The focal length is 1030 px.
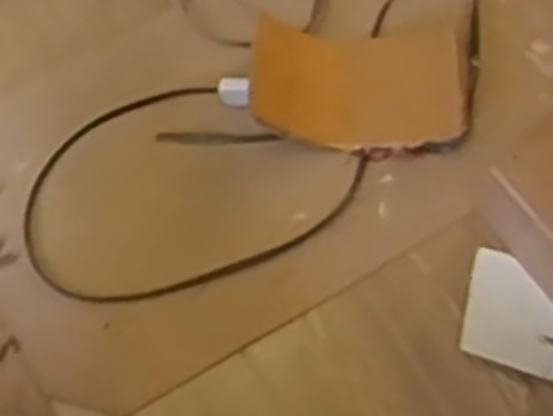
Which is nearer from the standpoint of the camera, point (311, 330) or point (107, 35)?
point (311, 330)

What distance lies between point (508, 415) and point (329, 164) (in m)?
0.434

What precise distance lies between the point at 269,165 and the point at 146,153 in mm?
194

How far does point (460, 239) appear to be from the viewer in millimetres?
1510

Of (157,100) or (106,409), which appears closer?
(106,409)

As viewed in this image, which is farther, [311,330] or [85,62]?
[85,62]

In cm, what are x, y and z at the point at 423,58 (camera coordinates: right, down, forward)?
(22.1, -22.4, 154.1)

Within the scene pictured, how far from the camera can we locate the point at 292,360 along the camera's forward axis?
1453mm

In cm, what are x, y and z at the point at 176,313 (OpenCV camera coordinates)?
(-14.4, 15.2, 149.3)

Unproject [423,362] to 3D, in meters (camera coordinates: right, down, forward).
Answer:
(0.203, 0.213, 1.429)

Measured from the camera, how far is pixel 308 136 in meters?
1.515

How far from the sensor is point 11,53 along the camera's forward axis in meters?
1.634

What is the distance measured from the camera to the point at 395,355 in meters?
1.436

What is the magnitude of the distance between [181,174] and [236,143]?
0.096 metres

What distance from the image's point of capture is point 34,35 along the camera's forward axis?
163.6 cm

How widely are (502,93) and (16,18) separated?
774mm

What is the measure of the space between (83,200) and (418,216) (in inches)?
19.95

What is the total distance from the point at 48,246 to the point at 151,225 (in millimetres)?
162

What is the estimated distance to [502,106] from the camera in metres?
1.543

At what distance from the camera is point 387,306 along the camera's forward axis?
1455mm

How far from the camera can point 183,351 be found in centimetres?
146.9
